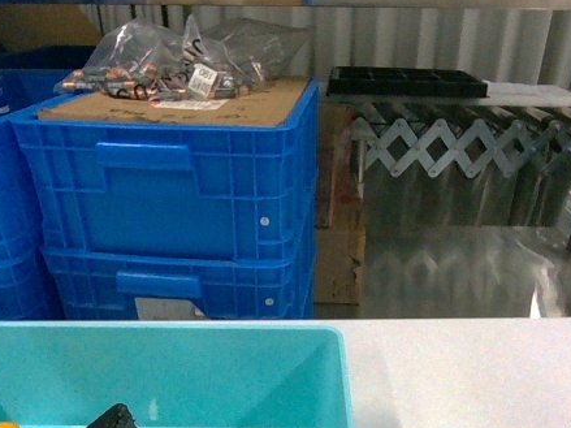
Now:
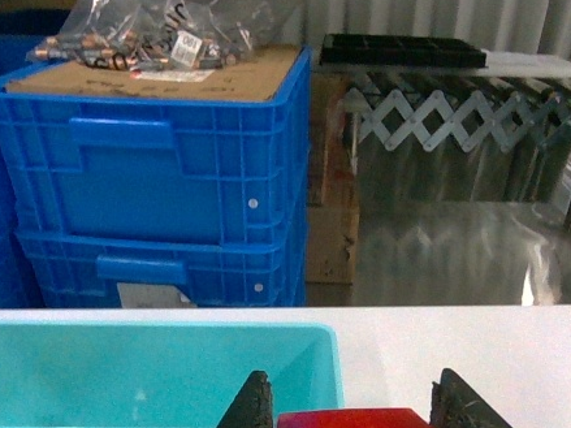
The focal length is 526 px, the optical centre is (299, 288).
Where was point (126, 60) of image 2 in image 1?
[147, 90]
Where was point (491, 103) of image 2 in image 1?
[492, 131]
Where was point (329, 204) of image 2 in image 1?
[336, 227]
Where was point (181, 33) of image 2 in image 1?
[198, 65]
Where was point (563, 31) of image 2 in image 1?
[562, 63]
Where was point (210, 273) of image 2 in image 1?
[223, 288]
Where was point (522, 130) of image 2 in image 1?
[524, 157]
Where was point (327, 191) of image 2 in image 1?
[334, 215]
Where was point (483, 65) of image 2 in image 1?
[484, 95]
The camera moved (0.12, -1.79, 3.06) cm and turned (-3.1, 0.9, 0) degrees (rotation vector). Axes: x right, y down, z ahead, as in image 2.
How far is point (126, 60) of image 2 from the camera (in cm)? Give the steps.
Same point in image 1: (147, 90)
Lens distortion: small
Corrected for the turn = (147, 90) rotated by (3.1, -0.9, 0) degrees = (134, 56)
Parallax in x = 134 − 126 = 8 px, too small to triangulate
Estimated depth ≈ 69.9 cm
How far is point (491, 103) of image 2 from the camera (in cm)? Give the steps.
Same point in image 1: (492, 131)
Lens distortion: small
Corrected for the turn = (492, 131) rotated by (3.1, -0.9, 0) degrees = (486, 100)
Parallax in x = 486 − 491 = -5 px, too small to triangulate
Estimated depth ≈ 140.9 cm
